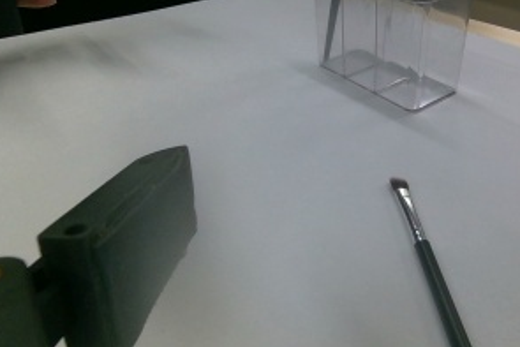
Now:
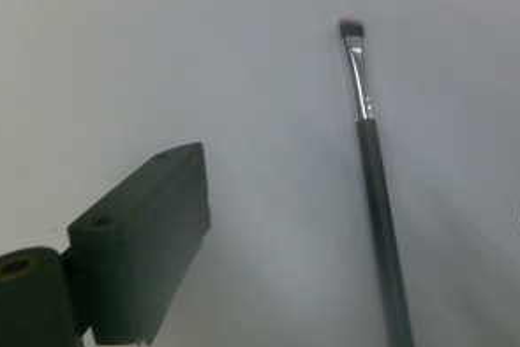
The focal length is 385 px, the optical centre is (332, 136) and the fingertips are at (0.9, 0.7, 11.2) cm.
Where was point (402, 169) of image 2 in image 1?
[458, 279]
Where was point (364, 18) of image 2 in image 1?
[407, 179]
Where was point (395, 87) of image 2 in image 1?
[439, 222]
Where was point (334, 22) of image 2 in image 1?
[385, 181]
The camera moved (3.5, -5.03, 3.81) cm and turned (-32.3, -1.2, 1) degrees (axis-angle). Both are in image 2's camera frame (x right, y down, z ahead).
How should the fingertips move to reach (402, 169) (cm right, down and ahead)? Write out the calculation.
Match in image 1: (458, 279)
Lens distortion: small
Corrected for the turn = (458, 279) rotated by (32.3, 1.2, -1) degrees = (462, 53)
Disparity in y = 53 - 169 = -116 px
Pixels from centre = 53 - 136 = -83 px
Depth = (focal length * move down - pixels from centre * move ahead) / disparity = (385 * (-5.03) - (-83) * 3.81) / (-116) = (-1936.55 - (-316.23)) / (-116) = -1620.32 / (-116) = 14.0 cm
Right of the camera = (x - centre x) * depth / focal length = (402 - 332) * 14.0 / 385 = 2.5 cm
Down from the camera = (y - centre y) * depth / focal length = (169 - 136) * 14.0 / 385 = 1.2 cm
Offset = (right, down, depth) - fingertips = (2.5, 1.2, 14.0) - (0.9, 0.7, 11.2) = (1.6, 0.5, 2.8) cm
Between the fingers? no
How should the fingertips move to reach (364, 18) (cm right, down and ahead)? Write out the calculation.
Match in image 1: (407, 179)
Lens distortion: small
Corrected for the turn = (407, 179) rotated by (32.3, 1.2, -1) degrees = (423, -53)
Disparity in y = -53 - 18 = -71 px
Pixels from centre = -53 - 136 = -189 px
Depth = (focal length * move down - pixels from centre * move ahead) / disparity = (385 * (-5.03) - (-189) * 3.81) / (-71) = (-1936.55 - (-720.09)) / (-71) = -1216.46 / (-71) = 17.1 cm
Right of the camera = (x - centre x) * depth / focal length = (364 - 332) * 17.1 / 385 = 1.4 cm
Down from the camera = (y - centre y) * depth / focal length = (18 - 136) * 17.1 / 385 = -5.2 cm
Offset = (right, down, depth) - fingertips = (1.4, -5.2, 17.1) - (0.9, 0.7, 11.2) = (0.5, -5.9, 5.9) cm
Between the fingers? no
